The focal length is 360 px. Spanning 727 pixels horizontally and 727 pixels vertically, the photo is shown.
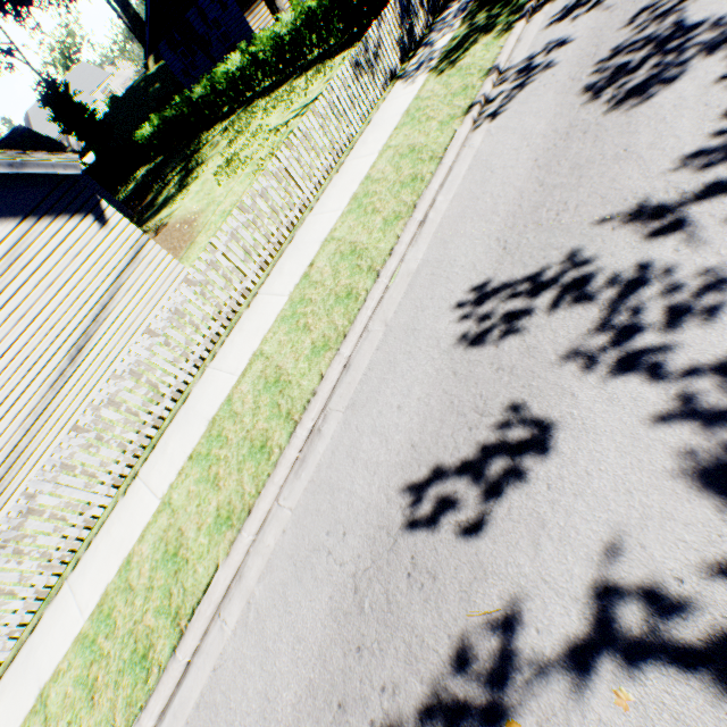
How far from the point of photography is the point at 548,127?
5.62m

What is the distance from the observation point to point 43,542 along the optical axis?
580 cm

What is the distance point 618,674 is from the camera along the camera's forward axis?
7.71 feet

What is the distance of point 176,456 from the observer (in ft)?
19.8

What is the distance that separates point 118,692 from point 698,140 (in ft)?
29.9

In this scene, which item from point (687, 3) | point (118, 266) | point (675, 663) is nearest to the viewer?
point (675, 663)

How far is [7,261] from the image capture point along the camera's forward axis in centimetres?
711

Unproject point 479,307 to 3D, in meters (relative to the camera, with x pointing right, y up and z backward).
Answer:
(1.44, 0.70, -4.50)

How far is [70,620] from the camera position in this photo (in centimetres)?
527

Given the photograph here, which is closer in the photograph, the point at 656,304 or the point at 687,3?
the point at 656,304

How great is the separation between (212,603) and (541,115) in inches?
329

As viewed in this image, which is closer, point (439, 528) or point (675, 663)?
point (675, 663)

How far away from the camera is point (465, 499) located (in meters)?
3.40

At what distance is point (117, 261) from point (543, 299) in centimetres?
903

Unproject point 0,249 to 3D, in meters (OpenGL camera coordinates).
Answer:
(-7.01, 2.20, -7.02)

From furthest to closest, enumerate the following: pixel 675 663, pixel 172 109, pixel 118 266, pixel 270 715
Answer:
pixel 172 109, pixel 118 266, pixel 270 715, pixel 675 663

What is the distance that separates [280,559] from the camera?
412 cm

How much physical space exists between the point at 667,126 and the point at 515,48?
4.83 meters

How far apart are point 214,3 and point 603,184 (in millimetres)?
29914

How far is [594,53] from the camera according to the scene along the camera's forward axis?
19.6 feet

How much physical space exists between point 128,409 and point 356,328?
4391mm

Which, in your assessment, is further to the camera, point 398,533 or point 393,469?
point 393,469

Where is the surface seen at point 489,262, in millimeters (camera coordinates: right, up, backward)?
(1658, 1328, -4801)
